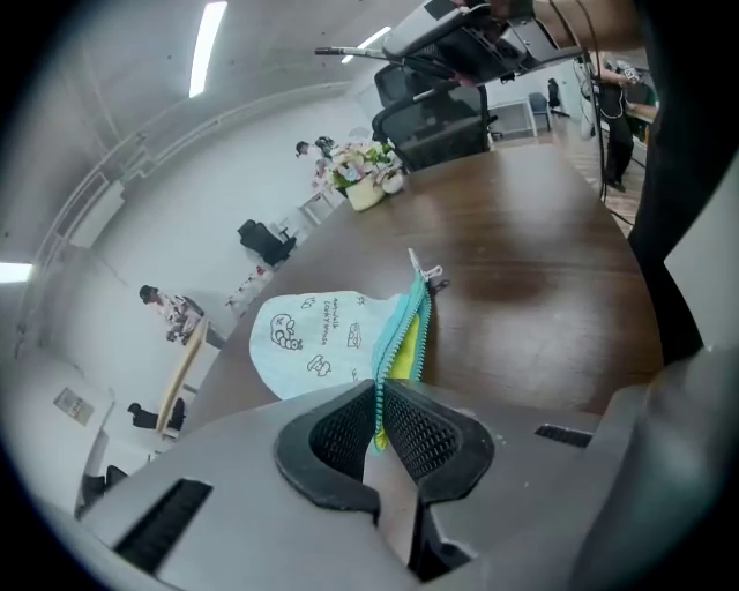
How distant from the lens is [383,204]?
0.425m

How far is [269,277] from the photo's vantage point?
7.785 feet

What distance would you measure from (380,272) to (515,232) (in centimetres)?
17.8

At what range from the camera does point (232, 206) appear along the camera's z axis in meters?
2.237

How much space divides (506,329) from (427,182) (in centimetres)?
40.9

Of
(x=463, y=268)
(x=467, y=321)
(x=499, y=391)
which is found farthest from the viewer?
(x=463, y=268)

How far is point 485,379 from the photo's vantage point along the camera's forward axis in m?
0.104

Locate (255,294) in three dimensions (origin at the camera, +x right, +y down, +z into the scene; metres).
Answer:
(-1.919, -0.001, 2.472)

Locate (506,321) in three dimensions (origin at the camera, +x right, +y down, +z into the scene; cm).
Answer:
(10.2, 2.1, 11.8)

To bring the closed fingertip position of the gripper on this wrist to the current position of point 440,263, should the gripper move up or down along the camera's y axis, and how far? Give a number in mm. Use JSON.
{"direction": "up", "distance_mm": 90}

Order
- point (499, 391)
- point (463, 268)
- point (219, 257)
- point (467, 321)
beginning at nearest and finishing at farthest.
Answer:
point (499, 391) → point (467, 321) → point (463, 268) → point (219, 257)

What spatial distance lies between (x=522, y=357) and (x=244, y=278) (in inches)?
133.22

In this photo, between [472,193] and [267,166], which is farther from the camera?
[267,166]

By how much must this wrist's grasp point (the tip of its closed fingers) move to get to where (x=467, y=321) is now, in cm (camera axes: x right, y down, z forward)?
(6.9, -3.1, 2.8)

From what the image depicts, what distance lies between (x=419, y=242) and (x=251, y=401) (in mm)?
361

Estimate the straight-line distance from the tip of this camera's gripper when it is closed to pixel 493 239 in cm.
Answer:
18.4

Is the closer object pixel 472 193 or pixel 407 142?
pixel 472 193

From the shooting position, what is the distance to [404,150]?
2.243ft

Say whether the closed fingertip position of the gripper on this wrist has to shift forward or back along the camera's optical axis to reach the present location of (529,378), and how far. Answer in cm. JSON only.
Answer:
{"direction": "back", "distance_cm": 2.3}

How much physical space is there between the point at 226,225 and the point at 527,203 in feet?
11.439

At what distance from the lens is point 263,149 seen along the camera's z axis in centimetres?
236.4

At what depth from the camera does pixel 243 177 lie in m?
2.244

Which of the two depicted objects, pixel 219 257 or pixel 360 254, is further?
pixel 219 257

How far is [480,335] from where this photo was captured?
4.89 inches

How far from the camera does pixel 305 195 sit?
10.336 feet

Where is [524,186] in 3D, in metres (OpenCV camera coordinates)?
(0.233, -0.171, 0.198)

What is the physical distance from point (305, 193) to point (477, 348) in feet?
13.088
